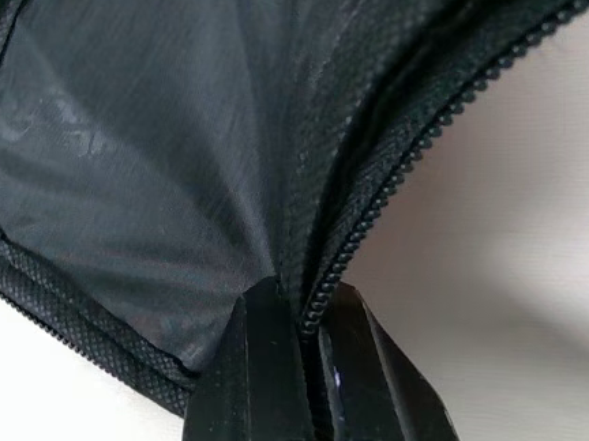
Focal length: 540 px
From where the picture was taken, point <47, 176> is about 4.5 inches away.
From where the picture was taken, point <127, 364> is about 4.0 inches away.
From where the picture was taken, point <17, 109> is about 4.7 inches away.
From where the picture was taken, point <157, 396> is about 4.0 inches away.
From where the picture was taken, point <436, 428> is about 2.5 inches away.
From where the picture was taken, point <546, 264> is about 4.6 inches away.
